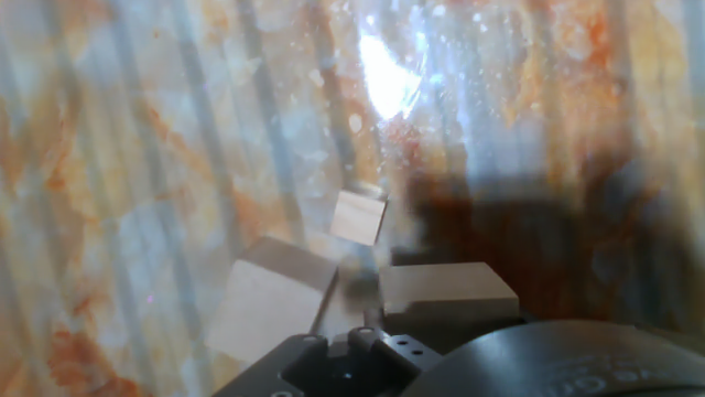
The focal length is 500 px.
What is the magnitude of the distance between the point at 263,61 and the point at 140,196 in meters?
0.13

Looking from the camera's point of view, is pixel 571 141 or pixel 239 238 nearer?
pixel 571 141

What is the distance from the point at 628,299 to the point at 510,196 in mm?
105

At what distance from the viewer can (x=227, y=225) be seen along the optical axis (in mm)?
355

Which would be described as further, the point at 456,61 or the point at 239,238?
the point at 239,238

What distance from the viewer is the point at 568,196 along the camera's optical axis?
330mm

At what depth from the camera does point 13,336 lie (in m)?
0.38

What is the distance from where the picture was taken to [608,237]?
33.1 centimetres

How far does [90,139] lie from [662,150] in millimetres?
386

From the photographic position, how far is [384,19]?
323mm

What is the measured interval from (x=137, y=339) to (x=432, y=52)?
29.6cm

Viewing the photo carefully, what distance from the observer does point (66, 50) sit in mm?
347

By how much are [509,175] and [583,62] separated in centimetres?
8.3

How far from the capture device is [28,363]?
38.5 centimetres

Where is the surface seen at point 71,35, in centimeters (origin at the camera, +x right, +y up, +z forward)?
(-19.9, 11.4, 34.5)

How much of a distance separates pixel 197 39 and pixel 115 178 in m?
0.12

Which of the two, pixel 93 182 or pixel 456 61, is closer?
pixel 456 61

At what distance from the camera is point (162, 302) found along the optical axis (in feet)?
1.21

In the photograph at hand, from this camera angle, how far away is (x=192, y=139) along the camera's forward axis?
348mm

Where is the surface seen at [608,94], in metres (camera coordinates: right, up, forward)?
(0.158, 0.067, 0.317)

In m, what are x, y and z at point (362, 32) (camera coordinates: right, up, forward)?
(0.002, 0.109, 0.325)
